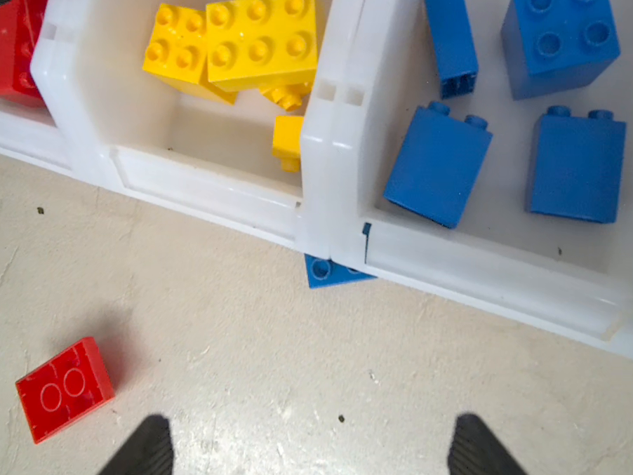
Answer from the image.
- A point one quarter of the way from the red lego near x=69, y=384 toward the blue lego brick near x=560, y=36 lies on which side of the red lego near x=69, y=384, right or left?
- Right.
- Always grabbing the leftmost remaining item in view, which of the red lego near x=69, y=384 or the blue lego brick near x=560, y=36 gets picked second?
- The blue lego brick.
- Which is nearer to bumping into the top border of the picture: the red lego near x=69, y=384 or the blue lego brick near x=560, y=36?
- The blue lego brick.
